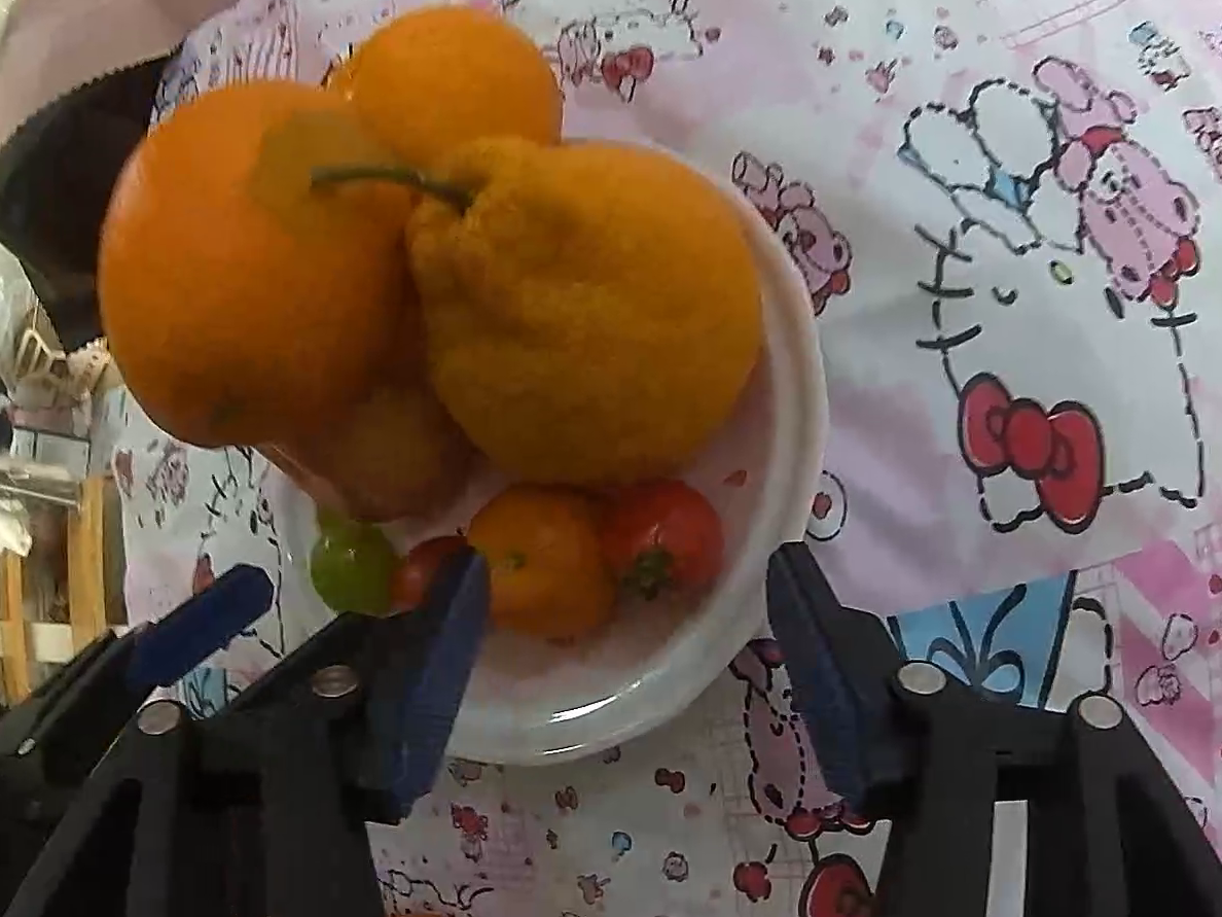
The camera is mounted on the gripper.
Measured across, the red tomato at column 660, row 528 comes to 0.03m.
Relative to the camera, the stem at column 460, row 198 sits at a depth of 0.11m.
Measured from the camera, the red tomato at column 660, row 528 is 0.14m away.
